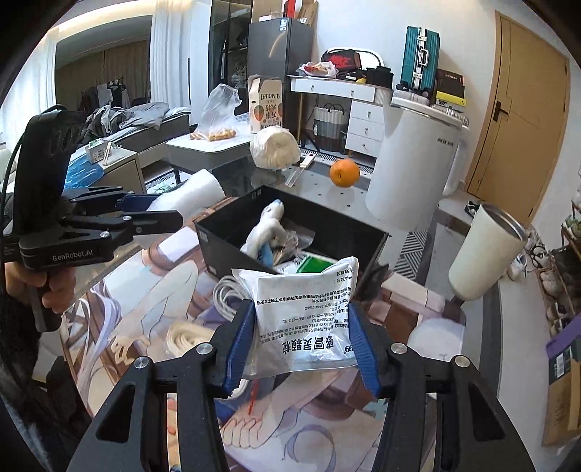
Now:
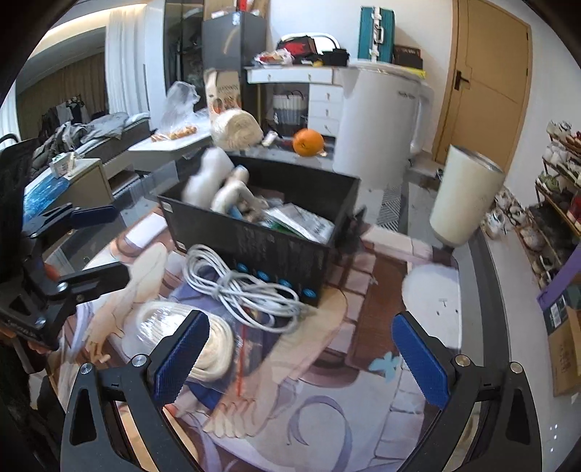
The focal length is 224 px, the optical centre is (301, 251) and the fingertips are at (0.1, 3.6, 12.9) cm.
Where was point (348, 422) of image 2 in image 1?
[335, 449]
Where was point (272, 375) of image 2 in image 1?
[280, 402]
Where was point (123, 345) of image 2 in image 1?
[149, 353]
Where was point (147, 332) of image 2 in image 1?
[176, 351]
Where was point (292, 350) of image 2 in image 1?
[300, 383]
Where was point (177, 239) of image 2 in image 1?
[209, 262]
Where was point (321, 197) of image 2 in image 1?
[350, 242]
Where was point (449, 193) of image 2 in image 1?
[470, 251]
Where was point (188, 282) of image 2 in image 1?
[215, 306]
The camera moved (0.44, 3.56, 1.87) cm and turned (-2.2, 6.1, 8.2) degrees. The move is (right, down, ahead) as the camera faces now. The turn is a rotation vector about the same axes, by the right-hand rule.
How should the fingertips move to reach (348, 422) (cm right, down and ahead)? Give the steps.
Match in image 1: (335, 449)
Lens distortion: too large to triangulate
Estimated depth ≈ 12.2 cm
Right of the camera ≈ 3.4 cm
Down from the camera ≈ 12.1 cm
Offset = (right, down, depth) - fingertips = (3.4, 12.1, 12.2) - (0.1, 3.6, 12.9) = (3.3, 8.5, -0.7) cm
Between the fingers? no
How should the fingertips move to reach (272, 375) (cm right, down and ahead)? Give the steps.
Match in image 1: (280, 402)
Lens distortion: too large to triangulate
Estimated depth ≈ 14.7 cm
Right of the camera ≈ -2.2 cm
Down from the camera ≈ 9.2 cm
Offset = (right, down, depth) - fingertips = (-2.2, 9.2, 14.7) - (0.1, 3.6, 12.9) = (-2.3, 5.6, 1.8) cm
Between the fingers? no
